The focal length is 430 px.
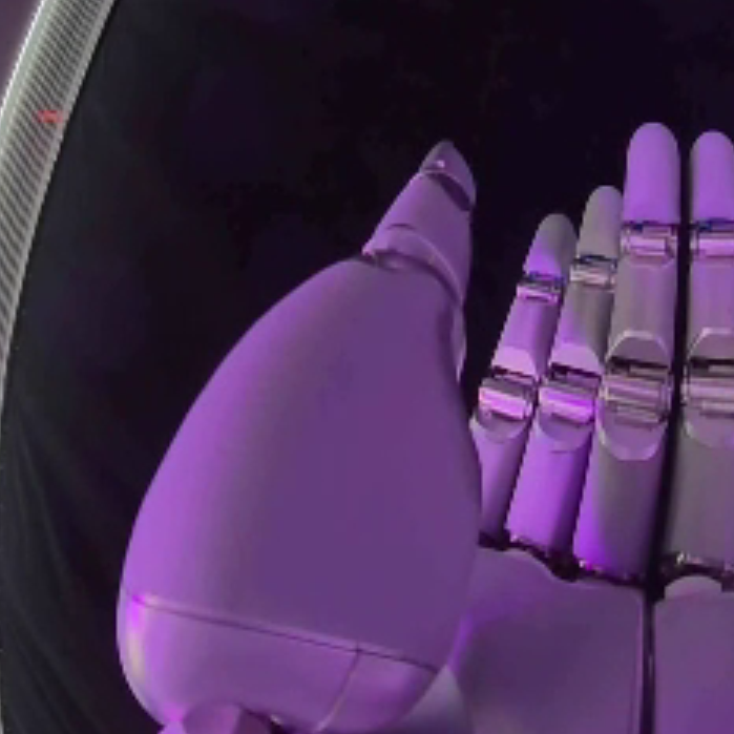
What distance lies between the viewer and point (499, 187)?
55.2cm

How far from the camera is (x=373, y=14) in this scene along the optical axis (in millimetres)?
637

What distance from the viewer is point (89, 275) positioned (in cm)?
88.7

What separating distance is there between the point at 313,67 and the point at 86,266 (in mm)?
656

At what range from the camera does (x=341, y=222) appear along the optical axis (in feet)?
2.09

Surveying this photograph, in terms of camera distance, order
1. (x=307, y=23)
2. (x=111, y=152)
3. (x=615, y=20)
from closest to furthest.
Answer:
(x=615, y=20) → (x=307, y=23) → (x=111, y=152)

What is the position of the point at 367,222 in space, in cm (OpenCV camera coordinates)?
(-0.2, -17.2, 62.4)

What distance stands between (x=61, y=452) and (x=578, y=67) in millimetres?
1221

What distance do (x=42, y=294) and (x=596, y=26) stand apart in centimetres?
134.3

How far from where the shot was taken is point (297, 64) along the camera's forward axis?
692 mm

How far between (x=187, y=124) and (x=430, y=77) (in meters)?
0.52

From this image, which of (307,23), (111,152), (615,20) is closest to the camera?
(615,20)

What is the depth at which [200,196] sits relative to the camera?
758 mm

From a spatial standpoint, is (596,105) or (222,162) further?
(222,162)

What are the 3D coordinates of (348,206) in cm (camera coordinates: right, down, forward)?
(-3.1, -19.5, 63.6)

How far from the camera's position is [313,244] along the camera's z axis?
2.149 ft

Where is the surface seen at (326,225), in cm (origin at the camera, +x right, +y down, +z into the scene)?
(-6.5, -17.4, 64.8)

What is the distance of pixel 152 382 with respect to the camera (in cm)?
77.6

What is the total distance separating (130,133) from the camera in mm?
873

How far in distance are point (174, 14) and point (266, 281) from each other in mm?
682

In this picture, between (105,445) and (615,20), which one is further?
(105,445)

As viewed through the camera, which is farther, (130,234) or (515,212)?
(130,234)

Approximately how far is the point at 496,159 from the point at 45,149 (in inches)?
49.50
